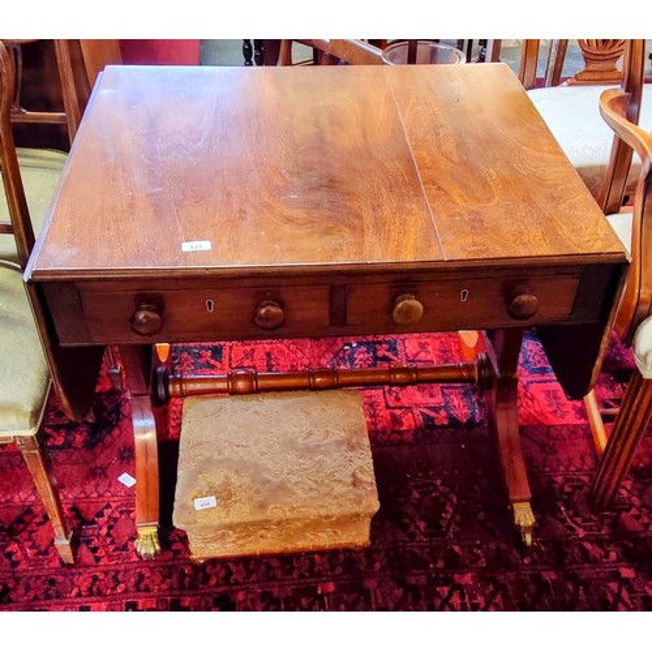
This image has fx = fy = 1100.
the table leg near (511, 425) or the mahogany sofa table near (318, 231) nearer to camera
mahogany sofa table

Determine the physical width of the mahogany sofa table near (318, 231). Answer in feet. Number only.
2.9

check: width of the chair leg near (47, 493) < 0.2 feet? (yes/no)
Yes

